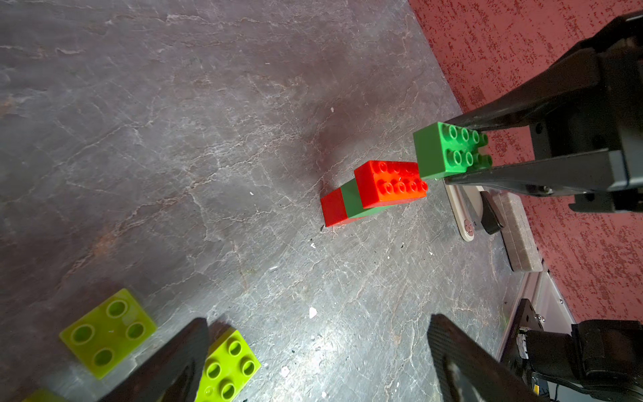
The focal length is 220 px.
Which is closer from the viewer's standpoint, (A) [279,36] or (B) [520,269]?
(A) [279,36]

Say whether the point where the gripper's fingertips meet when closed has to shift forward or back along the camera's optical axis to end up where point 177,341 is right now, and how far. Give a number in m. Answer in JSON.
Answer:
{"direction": "back", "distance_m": 0.017}

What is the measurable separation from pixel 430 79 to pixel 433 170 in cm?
49.2

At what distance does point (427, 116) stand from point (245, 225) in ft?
1.427

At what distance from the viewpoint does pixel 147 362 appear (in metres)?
0.070

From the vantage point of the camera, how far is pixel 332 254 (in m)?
0.247

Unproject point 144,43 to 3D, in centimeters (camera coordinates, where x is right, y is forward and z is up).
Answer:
(-15.8, 20.4, 13.2)

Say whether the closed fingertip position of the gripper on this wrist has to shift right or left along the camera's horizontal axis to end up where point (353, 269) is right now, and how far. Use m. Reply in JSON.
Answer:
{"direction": "right", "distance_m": 0.039}

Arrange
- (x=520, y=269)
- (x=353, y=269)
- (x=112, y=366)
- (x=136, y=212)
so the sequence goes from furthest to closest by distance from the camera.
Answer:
(x=520, y=269) > (x=353, y=269) > (x=136, y=212) > (x=112, y=366)

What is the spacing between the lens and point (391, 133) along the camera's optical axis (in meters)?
0.381

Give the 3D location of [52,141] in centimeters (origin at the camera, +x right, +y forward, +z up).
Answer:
(-18.1, 15.3, 3.7)

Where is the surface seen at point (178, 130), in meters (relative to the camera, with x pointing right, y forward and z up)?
(-0.124, 0.198, 0.056)

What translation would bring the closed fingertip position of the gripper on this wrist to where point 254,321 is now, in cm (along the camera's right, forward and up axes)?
(-5.4, 9.2, -4.5)

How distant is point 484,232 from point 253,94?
1.615 feet

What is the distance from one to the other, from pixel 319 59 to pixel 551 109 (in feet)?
0.899

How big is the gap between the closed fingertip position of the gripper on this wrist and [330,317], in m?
0.143

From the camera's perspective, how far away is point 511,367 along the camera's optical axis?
353mm

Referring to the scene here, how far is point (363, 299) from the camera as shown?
0.252 m

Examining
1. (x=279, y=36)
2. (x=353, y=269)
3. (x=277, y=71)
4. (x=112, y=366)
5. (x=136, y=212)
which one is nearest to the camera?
(x=112, y=366)

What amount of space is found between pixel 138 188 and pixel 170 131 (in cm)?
5.3

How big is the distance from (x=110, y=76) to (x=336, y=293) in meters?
0.269

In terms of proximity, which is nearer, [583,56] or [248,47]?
[583,56]

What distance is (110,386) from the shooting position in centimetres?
13.5

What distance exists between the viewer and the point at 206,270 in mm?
180

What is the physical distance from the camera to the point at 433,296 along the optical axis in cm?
31.8

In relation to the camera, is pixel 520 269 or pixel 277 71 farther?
pixel 520 269

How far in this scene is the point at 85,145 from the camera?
0.530 feet
